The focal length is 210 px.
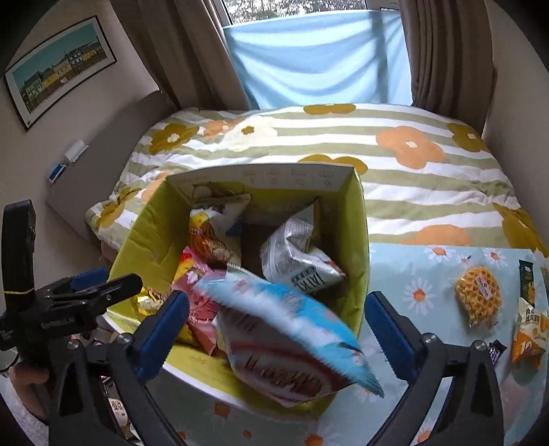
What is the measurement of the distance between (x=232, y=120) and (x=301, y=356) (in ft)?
4.05

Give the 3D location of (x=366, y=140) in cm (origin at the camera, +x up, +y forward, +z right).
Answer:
(35.3, 69.5, 35.2)

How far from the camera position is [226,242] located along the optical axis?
30.0 cm

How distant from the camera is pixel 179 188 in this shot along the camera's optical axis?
0.33 m

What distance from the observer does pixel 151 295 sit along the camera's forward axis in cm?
22.1

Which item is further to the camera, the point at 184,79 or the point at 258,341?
the point at 184,79

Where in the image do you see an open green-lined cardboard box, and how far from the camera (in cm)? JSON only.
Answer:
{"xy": [357, 219], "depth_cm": 19.2}

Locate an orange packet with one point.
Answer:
[528,336]

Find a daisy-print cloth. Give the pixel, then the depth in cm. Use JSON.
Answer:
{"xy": [411, 274], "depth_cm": 24.4}

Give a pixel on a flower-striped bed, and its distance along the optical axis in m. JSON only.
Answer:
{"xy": [377, 143], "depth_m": 0.672}

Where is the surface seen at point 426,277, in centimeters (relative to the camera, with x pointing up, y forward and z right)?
(-6.2, 23.5, 21.3)

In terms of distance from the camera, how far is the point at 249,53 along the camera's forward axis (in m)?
0.96

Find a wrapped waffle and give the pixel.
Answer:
(476, 295)

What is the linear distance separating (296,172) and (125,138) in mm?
1236

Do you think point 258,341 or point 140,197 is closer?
point 258,341

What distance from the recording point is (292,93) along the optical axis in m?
1.14

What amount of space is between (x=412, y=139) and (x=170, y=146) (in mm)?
1147

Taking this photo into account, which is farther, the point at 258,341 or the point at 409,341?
the point at 258,341

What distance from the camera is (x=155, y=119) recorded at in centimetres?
107.6

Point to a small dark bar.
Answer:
[495, 351]

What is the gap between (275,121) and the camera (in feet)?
2.97

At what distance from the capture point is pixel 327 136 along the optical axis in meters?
0.76

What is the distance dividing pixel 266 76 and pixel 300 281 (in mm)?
1372
